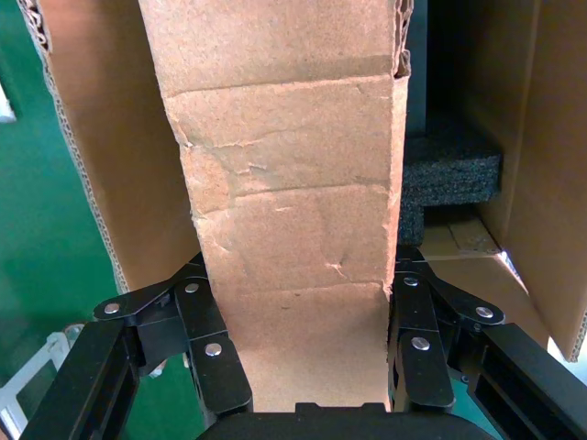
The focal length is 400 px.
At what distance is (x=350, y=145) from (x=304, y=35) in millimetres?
27

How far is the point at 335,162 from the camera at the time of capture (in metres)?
0.100

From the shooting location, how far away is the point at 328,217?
0.107 meters

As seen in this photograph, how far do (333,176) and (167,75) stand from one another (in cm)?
4.6

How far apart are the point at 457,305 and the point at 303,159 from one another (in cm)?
6.3

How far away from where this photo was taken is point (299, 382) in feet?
0.447

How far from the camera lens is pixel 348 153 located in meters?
0.099

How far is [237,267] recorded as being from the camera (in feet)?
0.381

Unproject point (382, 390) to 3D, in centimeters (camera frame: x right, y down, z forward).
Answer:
(3.1, 5.8, 13.6)

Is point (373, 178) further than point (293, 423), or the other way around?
point (373, 178)

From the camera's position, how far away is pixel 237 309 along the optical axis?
0.123m

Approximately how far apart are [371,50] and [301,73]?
1.6 centimetres

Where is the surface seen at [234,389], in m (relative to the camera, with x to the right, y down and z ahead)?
(-0.012, 0.036, 0.083)

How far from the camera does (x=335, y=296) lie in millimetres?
119

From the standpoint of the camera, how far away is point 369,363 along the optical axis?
5.14 inches

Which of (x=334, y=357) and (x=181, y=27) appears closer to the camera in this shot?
(x=181, y=27)

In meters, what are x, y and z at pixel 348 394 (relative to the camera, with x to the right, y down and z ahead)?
(0.019, 0.061, 0.137)

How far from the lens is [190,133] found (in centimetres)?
9.8

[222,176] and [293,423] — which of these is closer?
[293,423]

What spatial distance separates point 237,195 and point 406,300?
0.189 feet
